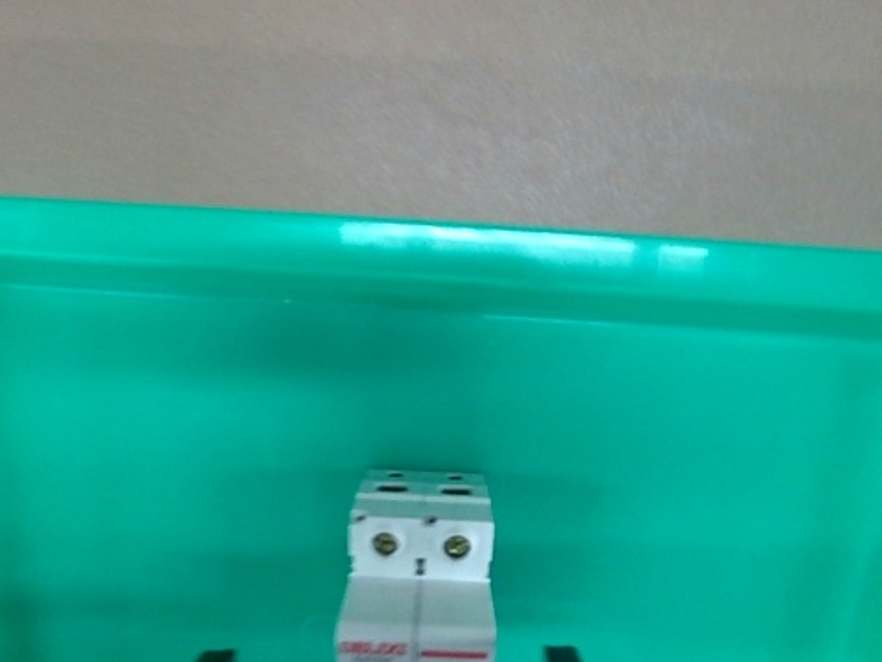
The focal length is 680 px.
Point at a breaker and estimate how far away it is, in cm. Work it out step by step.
Pixel: (414, 641)
Edge pixels: (337, 639), (493, 646)
Size in pixels = √((493 - 337)² + (646 - 639)²) = 156 px
Real size ≈ 3.5 cm
Depth = focal length × real size / size in pixels = 680 × 3.5 / 156 = 15.3 cm
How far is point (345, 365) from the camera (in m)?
0.200
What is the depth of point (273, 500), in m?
0.212
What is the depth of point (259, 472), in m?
0.209
